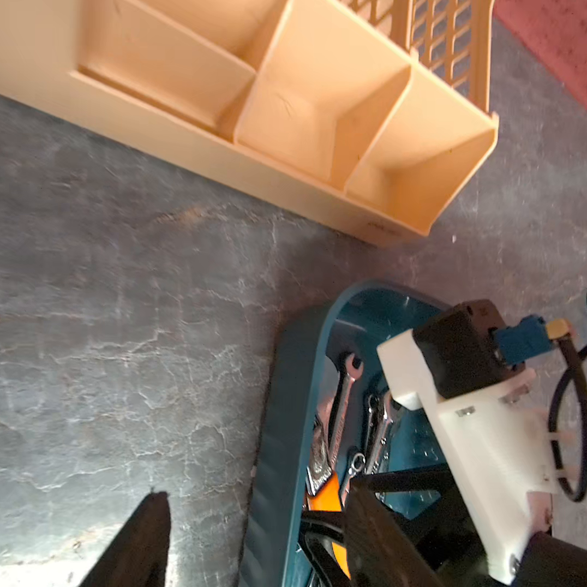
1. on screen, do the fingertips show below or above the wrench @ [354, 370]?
The fingertips appear below the wrench @ [354, 370] in the photo.
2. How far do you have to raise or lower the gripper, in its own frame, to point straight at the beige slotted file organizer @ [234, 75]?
A correction of 10.0 centimetres up.
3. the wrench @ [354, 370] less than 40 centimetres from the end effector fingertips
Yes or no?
Yes
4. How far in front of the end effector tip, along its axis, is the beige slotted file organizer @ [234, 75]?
About 15.4 centimetres along the axis.
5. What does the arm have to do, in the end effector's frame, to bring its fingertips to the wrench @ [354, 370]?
You'd move 7.5 centimetres right, 8.4 centimetres down and 16.8 centimetres forward.
